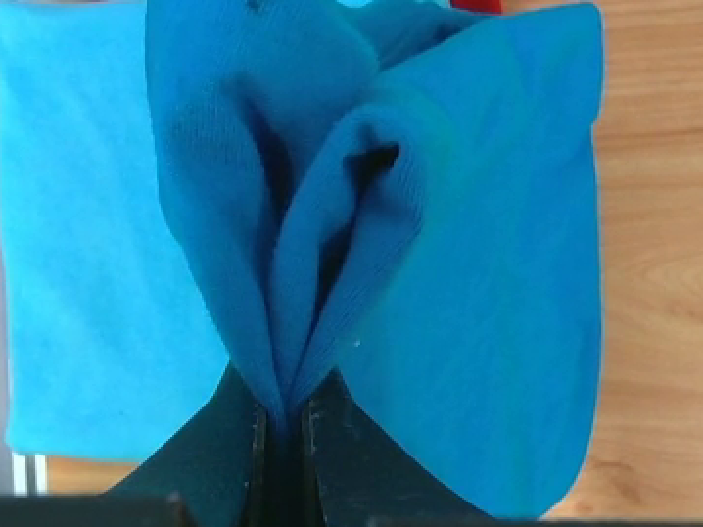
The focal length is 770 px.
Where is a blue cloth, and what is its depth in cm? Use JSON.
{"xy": [116, 349], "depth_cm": 35.2}
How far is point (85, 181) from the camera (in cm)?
35.3
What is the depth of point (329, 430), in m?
0.099
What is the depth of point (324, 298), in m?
0.121
